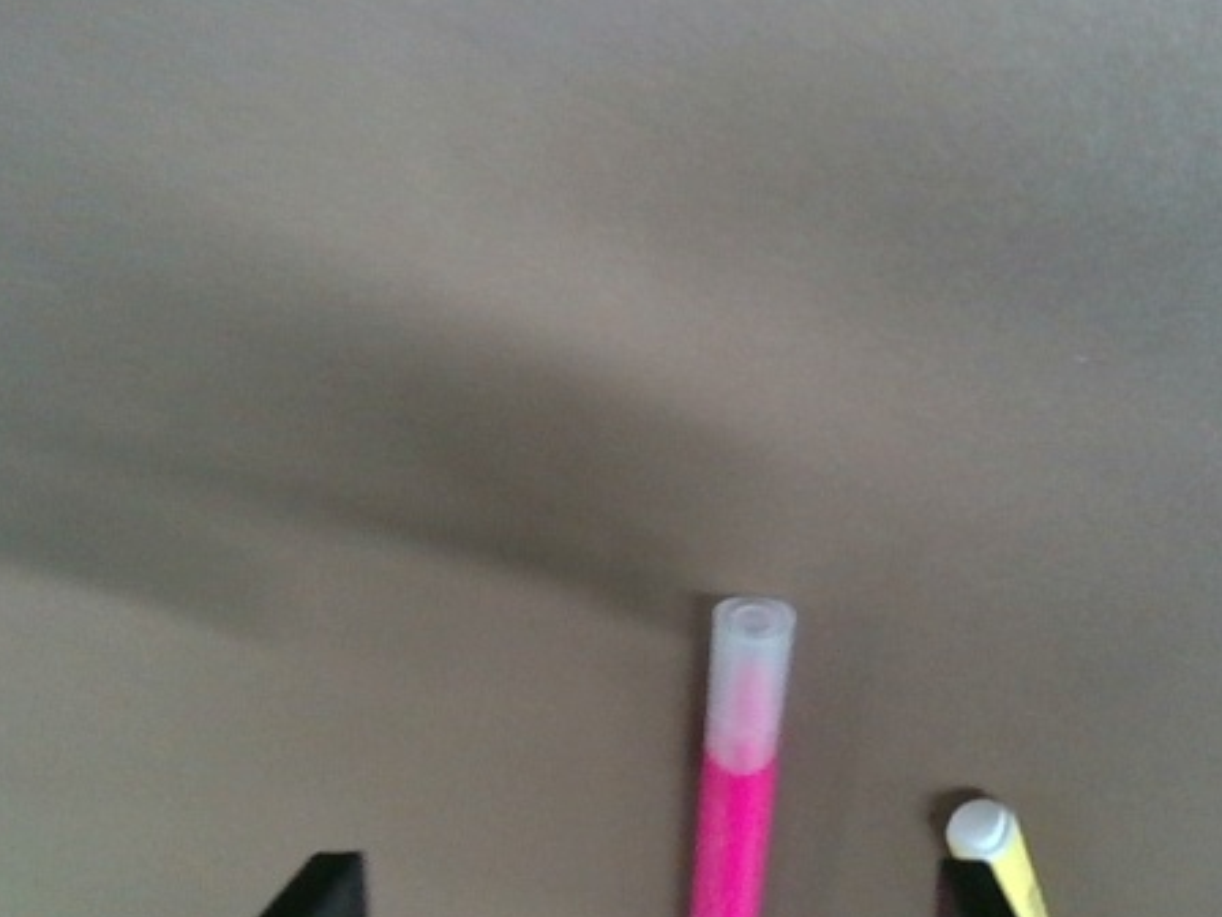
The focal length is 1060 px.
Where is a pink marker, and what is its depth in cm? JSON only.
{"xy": [754, 629], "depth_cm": 21.1}
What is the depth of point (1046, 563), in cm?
20.8
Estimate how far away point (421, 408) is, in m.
0.189
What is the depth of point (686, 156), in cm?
16.6
